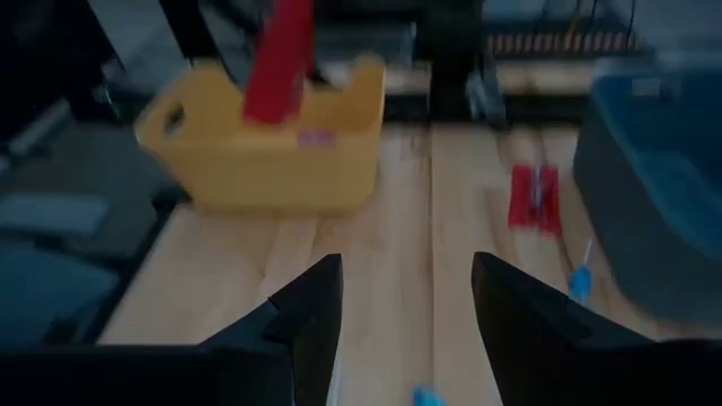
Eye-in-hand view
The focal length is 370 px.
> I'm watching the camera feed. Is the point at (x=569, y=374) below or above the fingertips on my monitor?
The point at (x=569, y=374) appears below the fingertips in the shot.
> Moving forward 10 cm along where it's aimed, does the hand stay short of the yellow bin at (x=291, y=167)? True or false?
true
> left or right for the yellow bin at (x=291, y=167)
I'd say left.
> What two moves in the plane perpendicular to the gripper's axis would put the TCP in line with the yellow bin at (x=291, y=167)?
It's 8.7 cm left and 4.4 cm down in the gripper's frame.
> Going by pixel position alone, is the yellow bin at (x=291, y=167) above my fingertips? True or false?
True.
